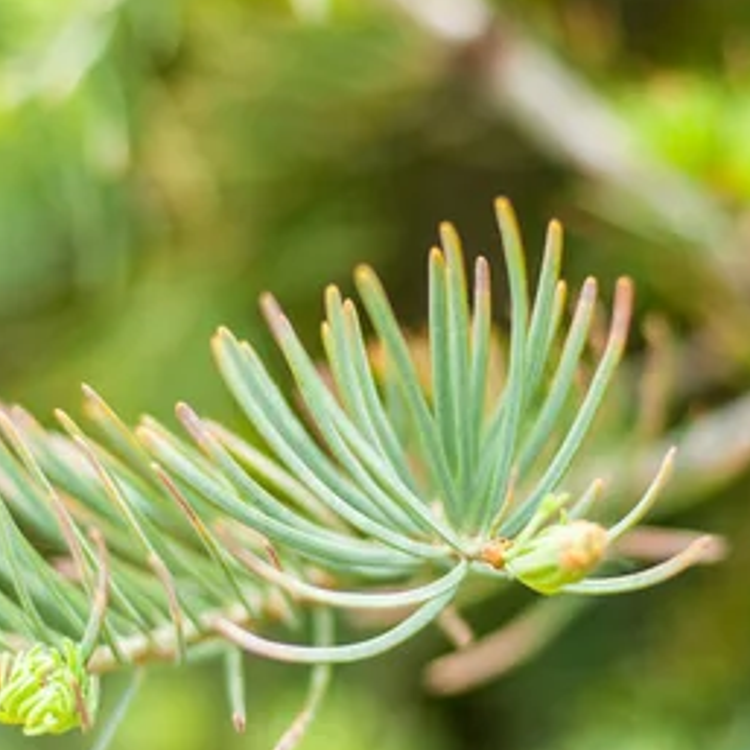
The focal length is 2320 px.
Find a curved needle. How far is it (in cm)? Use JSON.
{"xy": [345, 649], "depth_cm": 22.0}
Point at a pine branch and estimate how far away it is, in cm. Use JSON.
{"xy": [246, 509], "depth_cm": 22.1}
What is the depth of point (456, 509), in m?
0.229
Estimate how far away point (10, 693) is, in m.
0.220
